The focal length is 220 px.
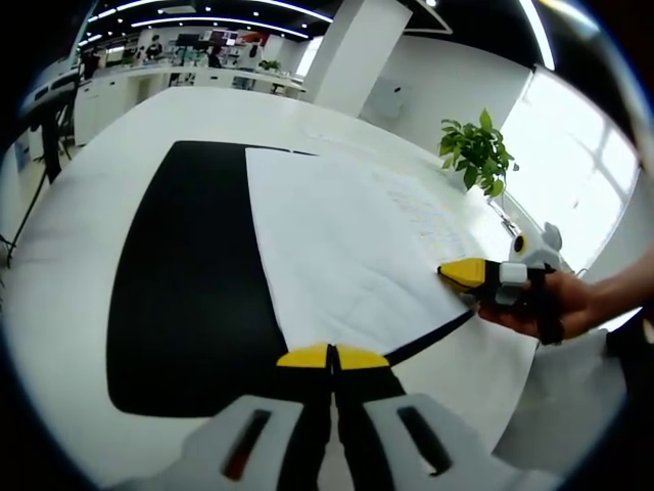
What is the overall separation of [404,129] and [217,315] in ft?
10.906

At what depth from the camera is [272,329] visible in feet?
0.398

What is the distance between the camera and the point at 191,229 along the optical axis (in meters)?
0.146

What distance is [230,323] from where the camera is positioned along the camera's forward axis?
0.369 ft

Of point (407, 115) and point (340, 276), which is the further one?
point (407, 115)

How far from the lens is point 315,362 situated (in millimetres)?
84

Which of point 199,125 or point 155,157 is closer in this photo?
point 155,157

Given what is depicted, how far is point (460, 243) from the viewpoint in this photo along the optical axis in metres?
0.304

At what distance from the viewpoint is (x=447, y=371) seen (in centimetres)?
14.0

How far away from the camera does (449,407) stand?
114 millimetres

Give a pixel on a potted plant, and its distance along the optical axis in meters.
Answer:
(477,154), 0.667 meters

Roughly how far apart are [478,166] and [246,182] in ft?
2.881

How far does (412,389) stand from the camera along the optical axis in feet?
0.398

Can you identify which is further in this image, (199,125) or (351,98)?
(351,98)

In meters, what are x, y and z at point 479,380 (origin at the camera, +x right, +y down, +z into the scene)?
(0.146, 0.131, 0.141)

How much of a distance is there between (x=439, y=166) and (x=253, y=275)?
119.5cm

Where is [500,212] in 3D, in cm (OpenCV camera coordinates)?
(112.9, -22.2, 108.9)

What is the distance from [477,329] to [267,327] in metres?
0.225
